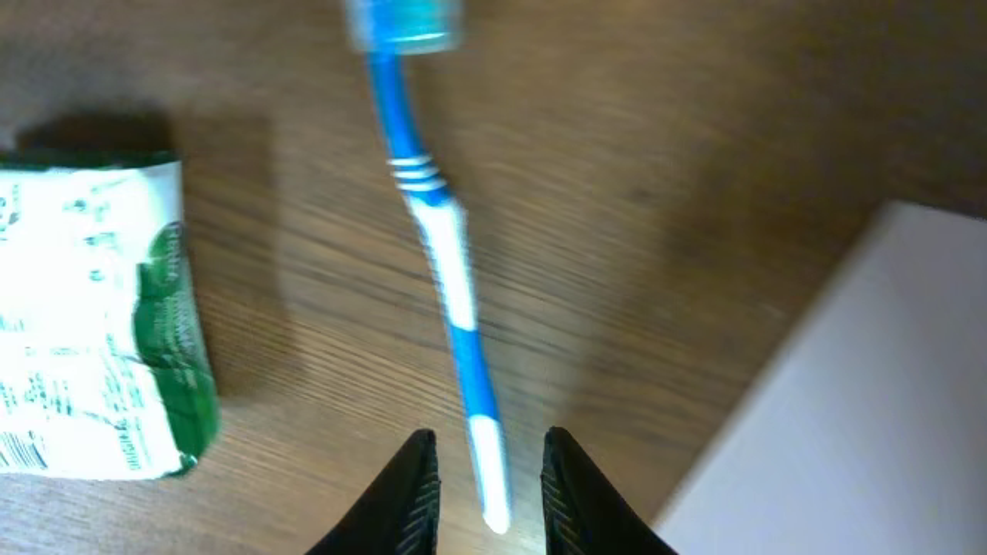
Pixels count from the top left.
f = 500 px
Input: After a horizontal flip of this photo, the green-and-white packet near (108, 390) would be on which side of the gripper: left or right?
A. left
B. right
Output: B
Input: Pulling the green-and-white packet near (108, 390) toward the side edge of the photo it's farthest from: right or left?
A. right
B. left
Output: A
